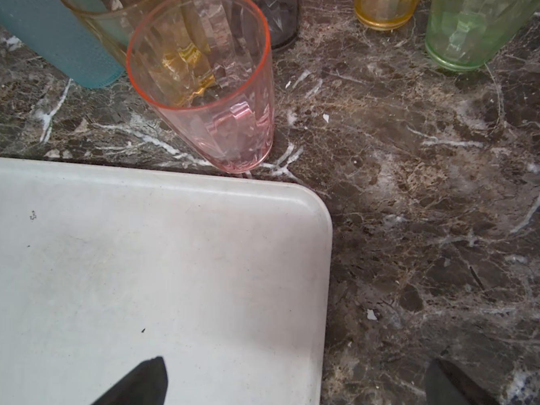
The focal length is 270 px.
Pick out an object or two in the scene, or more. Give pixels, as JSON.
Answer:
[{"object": "pink glass", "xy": [203, 84]}]

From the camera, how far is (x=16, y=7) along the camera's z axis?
0.214 m

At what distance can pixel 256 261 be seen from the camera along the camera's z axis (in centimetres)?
20.5

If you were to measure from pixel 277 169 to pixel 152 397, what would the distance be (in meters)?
0.173

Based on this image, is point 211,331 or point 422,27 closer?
point 211,331

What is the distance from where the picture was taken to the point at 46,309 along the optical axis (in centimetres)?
21.8

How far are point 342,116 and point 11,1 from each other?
250 mm

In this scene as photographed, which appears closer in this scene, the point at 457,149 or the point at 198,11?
the point at 198,11

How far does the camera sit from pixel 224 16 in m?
0.186

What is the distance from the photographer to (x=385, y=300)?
184 millimetres

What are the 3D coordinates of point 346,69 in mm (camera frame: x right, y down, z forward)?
(73, -116, 257)

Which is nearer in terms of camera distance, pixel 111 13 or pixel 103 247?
pixel 111 13

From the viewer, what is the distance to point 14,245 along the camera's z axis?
241 mm

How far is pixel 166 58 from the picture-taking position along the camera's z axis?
19.1 cm

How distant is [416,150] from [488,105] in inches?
2.98

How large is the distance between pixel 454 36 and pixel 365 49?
0.075 m

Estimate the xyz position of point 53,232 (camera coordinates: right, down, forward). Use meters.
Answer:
(-0.178, 0.024, 0.240)

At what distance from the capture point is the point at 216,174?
24.0 cm
